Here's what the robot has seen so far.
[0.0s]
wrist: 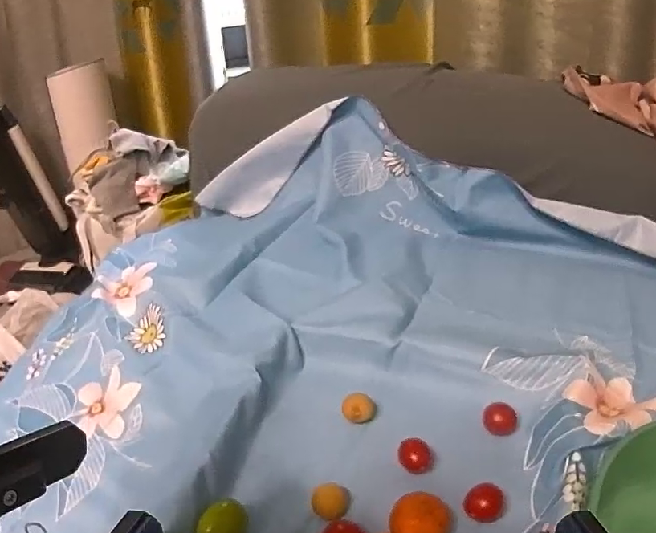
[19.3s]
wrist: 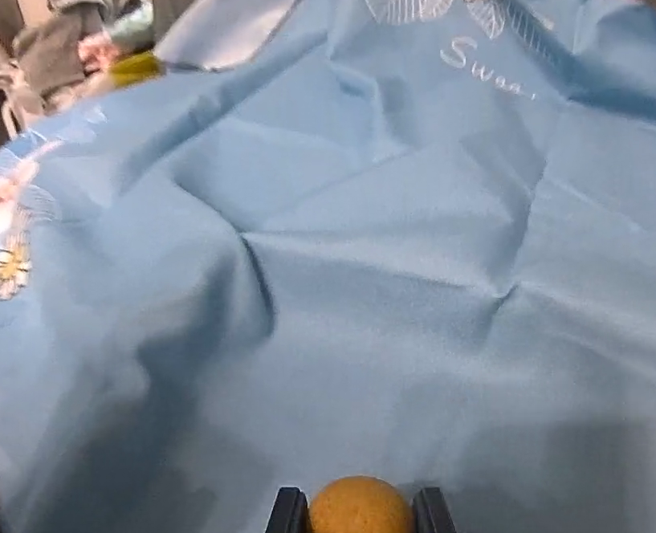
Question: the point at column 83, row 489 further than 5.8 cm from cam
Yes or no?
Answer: yes

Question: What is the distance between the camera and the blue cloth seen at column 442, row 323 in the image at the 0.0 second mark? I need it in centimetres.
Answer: Roughly 49.1 cm from the viewpoint.

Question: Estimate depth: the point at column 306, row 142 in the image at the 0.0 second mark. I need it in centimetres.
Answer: Roughly 71.3 cm from the viewpoint.

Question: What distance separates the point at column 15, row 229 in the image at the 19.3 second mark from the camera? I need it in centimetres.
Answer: About 28.7 cm from the camera.

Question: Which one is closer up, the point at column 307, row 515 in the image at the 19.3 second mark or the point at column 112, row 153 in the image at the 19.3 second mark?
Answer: The point at column 307, row 515 in the image at the 19.3 second mark is closer to the camera.

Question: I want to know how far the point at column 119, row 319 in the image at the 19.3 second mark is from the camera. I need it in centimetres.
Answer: Around 17.6 cm.

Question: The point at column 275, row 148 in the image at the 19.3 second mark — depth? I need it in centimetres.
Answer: Around 30.9 cm.

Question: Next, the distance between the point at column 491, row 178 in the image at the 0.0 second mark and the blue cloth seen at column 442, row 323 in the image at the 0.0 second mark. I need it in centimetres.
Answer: Approximately 23.3 cm.

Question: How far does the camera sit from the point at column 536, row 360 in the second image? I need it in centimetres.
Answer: Approximately 16.4 cm.

